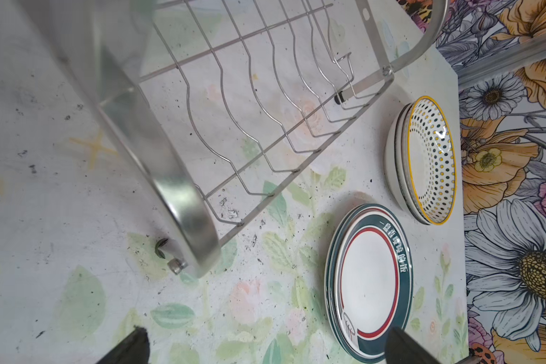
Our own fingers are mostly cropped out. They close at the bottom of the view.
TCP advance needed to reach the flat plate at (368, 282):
202 mm
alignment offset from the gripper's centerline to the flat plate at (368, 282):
right 143 mm and down 159 mm
